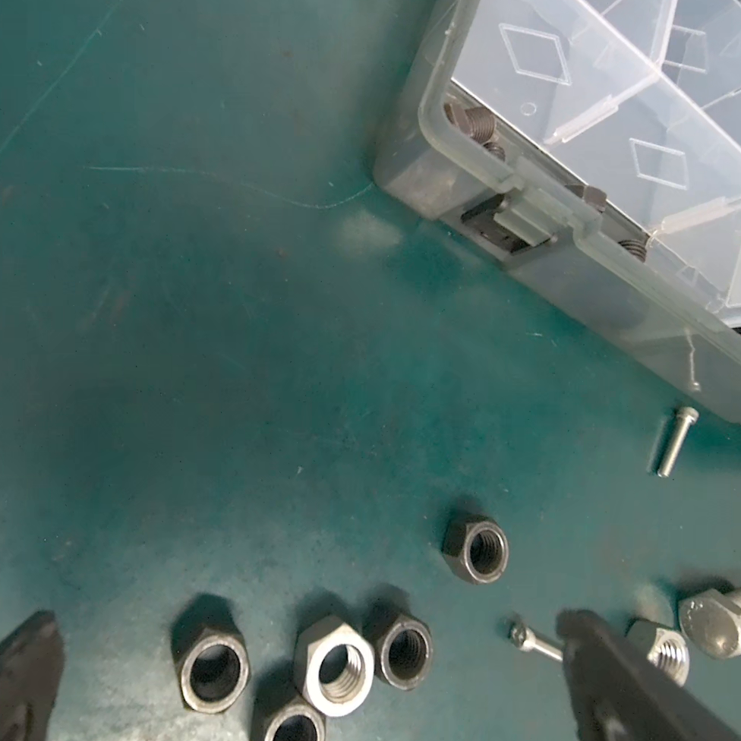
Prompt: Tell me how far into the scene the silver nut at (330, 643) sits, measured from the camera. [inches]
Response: 6.4 inches

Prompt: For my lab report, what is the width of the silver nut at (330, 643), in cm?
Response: 2.8 centimetres

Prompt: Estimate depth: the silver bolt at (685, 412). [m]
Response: 0.250 metres

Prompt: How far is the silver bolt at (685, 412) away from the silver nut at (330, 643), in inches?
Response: 8.1 inches

